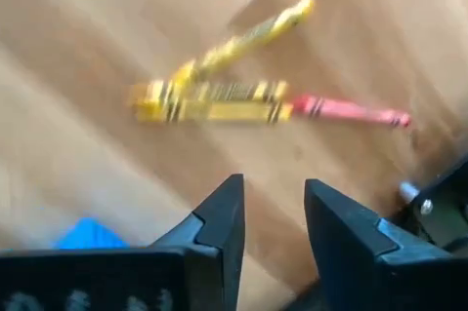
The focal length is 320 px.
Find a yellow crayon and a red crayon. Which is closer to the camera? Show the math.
Yellow crayon: pixel (195, 70), depth ≈ 18.6 cm
Red crayon: pixel (316, 106), depth ≈ 21.1 cm
Depths: 18.6 < 21.1
Closer to the camera: yellow crayon
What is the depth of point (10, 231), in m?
0.196
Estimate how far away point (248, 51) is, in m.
0.189
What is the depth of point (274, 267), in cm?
25.5
